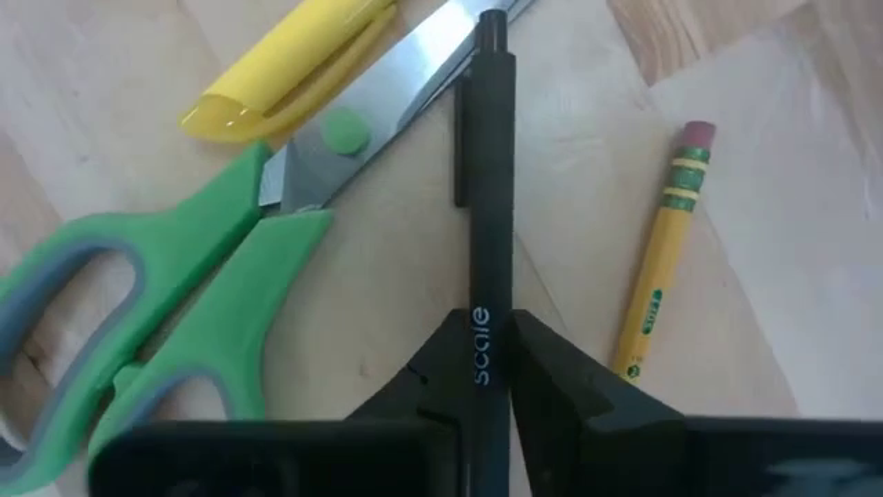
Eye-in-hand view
Please estimate the fingertips' distance from the green-handled scissors at (175,242).
a. 3.9cm b. 7.3cm
b
How far left/right, up/down and in/out from the fingertips is the yellow highlighter at (240,112)?
a. 5.4cm right, 5.0cm up, 0.4cm forward b. 5.4cm left, 5.0cm down, 0.4cm forward c. 5.4cm right, 5.0cm down, 0.4cm forward d. 5.4cm left, 5.0cm up, 0.4cm forward
d
